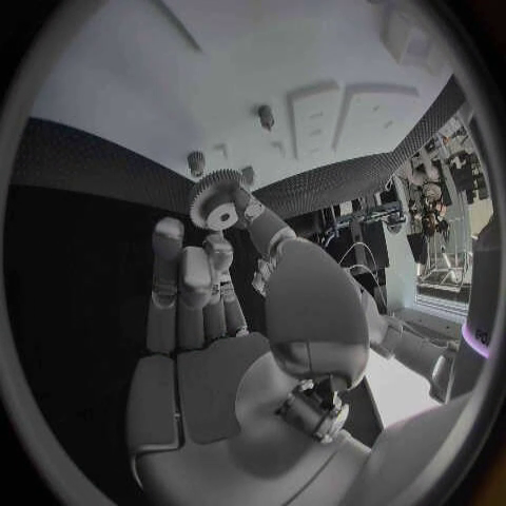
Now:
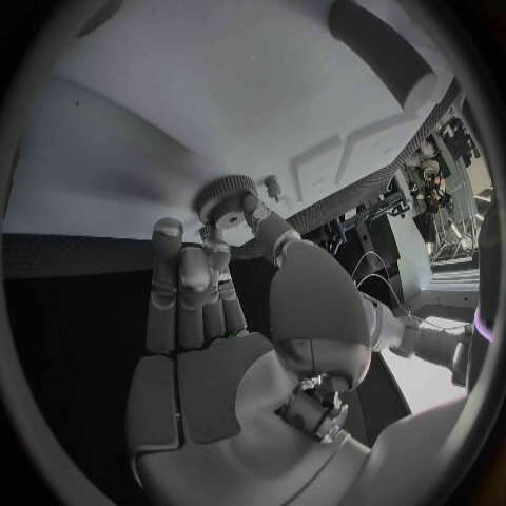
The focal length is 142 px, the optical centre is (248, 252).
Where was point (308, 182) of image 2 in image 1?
[303, 129]
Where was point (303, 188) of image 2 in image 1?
[298, 136]
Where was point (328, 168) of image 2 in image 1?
[325, 118]
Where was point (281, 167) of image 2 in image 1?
[276, 100]
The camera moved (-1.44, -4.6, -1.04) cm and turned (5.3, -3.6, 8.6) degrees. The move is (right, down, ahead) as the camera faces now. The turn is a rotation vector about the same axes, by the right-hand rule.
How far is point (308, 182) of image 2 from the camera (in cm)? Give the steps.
In image 1: (303, 129)
Lens distortion: too large to triangulate
Depth by eye ~ 15.3 cm
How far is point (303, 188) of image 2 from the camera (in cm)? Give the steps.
In image 1: (298, 136)
Lens distortion: too large to triangulate
Depth by eye ~ 16.2 cm
